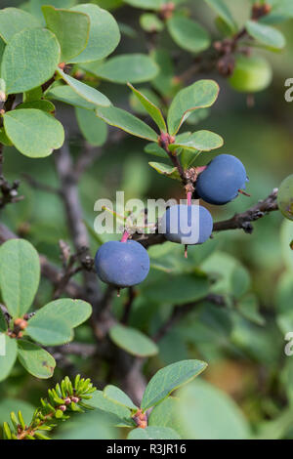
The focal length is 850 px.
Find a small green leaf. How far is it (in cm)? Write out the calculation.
Location: (170, 381)
Edges: (141, 405), (200, 360)
Apparent size = √((200 - 141)² + (405 - 360)²) = 74 px
True size ≈ 1.2 cm
Distance from the camera = focal length × true size / apparent size = 850 × 1.2 / 74 = 13.8 cm
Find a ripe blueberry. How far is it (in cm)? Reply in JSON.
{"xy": [122, 263], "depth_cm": 13.5}
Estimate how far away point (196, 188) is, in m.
0.144
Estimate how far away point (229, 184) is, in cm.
14.0
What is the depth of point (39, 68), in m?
0.134
